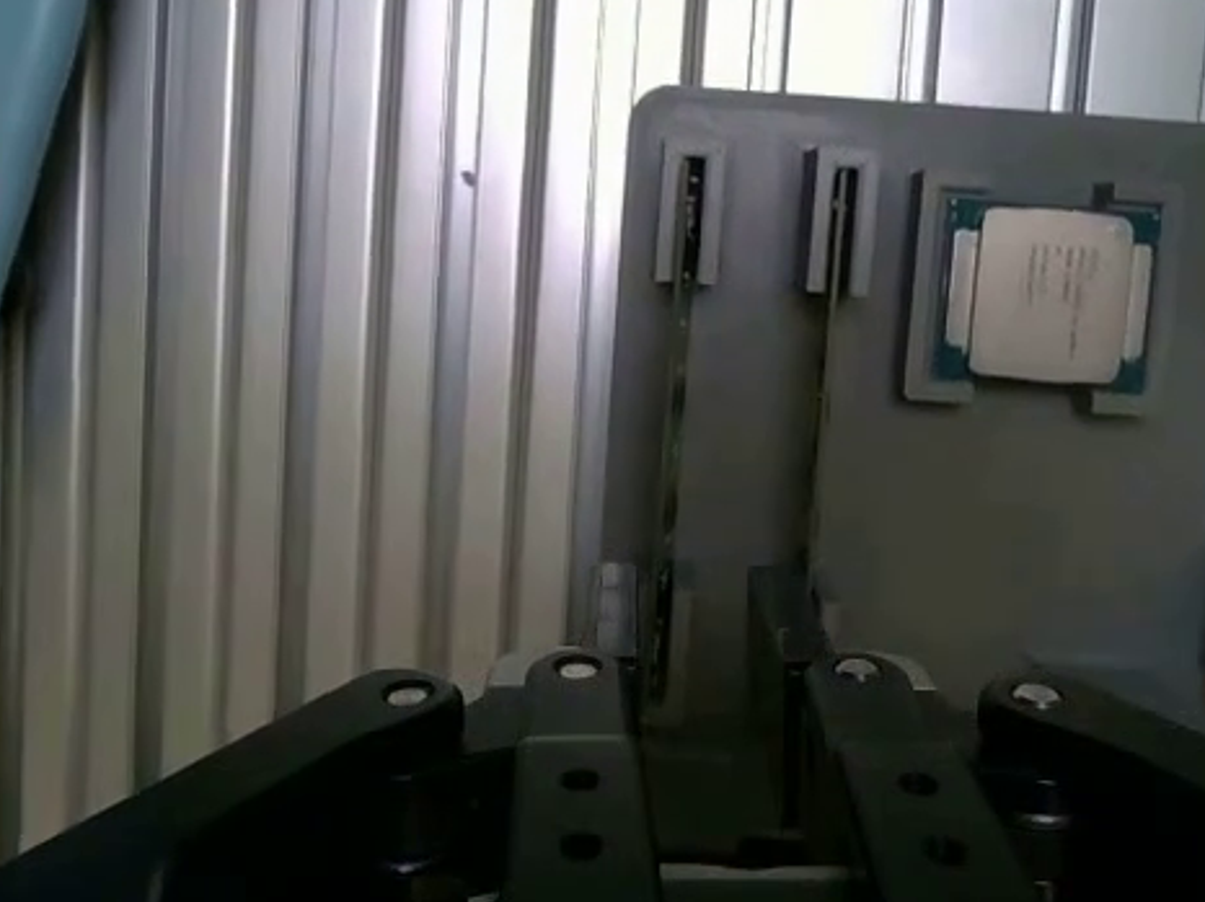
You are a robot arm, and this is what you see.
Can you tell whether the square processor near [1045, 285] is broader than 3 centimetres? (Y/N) Y
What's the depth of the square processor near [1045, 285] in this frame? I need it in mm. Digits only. 248
